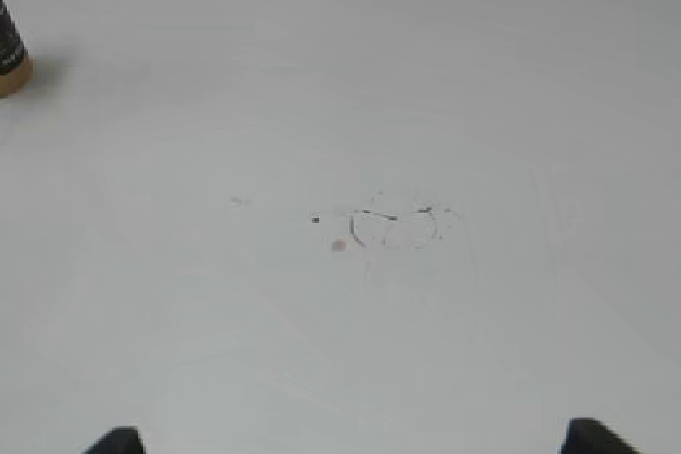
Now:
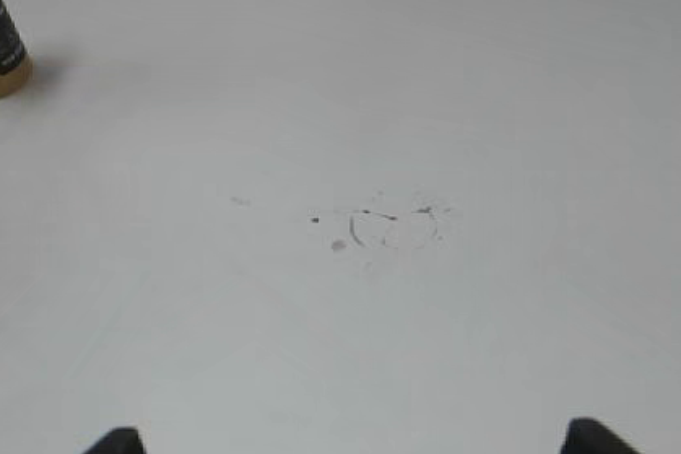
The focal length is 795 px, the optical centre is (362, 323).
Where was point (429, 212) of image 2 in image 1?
[429, 212]
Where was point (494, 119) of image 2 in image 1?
[494, 119]
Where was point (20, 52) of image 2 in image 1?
[20, 52]
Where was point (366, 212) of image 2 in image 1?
[366, 212]
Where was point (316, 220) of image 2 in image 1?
[316, 220]
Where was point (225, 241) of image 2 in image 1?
[224, 241]
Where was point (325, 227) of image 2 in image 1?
[325, 227]
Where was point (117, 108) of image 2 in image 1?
[117, 108]
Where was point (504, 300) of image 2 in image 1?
[503, 299]
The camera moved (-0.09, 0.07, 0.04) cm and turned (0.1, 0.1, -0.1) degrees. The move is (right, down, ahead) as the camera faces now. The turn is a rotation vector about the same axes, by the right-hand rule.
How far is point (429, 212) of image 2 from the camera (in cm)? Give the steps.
In image 1: (429, 212)
Lens distortion: small
Without the rotation = (429, 212) rotated by (-0.1, -0.1, 0.1) degrees = (428, 214)
Disparity in y = 214 − 212 = 2 px, too small to triangulate
Depth by eye ≈ 44.9 cm
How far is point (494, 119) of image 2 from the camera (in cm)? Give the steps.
In image 1: (494, 119)
Lens distortion: small
Without the rotation = (494, 119) rotated by (-0.1, -0.1, 0.1) degrees = (493, 121)
Disparity in y = 121 − 119 = 2 px, too small to triangulate
Depth by eye ≈ 48.8 cm
